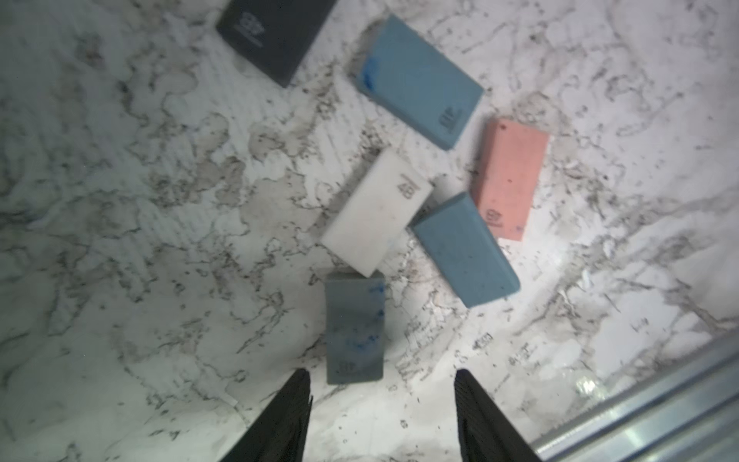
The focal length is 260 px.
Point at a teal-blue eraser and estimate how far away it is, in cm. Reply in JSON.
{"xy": [355, 294], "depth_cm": 10.4}
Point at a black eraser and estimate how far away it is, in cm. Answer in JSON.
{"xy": [270, 29], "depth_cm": 8.7}
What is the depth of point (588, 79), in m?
0.11
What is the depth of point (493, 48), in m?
0.11
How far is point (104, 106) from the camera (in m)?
0.09
